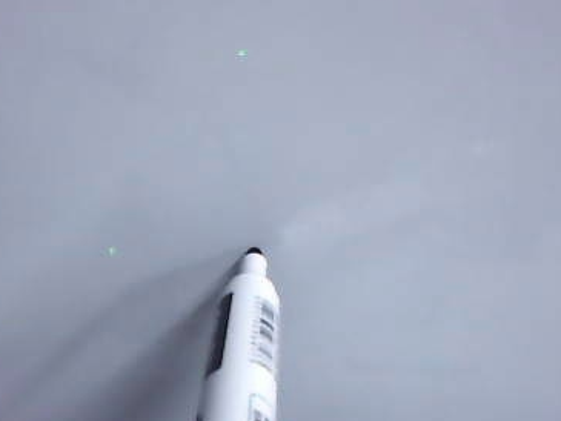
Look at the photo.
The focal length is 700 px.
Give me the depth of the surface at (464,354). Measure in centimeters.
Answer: approximately 19 centimeters
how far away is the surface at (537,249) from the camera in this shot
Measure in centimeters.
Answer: approximately 17 centimeters
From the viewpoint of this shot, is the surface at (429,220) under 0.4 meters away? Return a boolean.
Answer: true
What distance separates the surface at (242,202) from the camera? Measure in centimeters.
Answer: approximately 19 centimeters
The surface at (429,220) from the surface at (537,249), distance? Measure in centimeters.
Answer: approximately 3 centimeters
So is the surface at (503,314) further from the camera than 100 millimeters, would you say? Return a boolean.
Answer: true
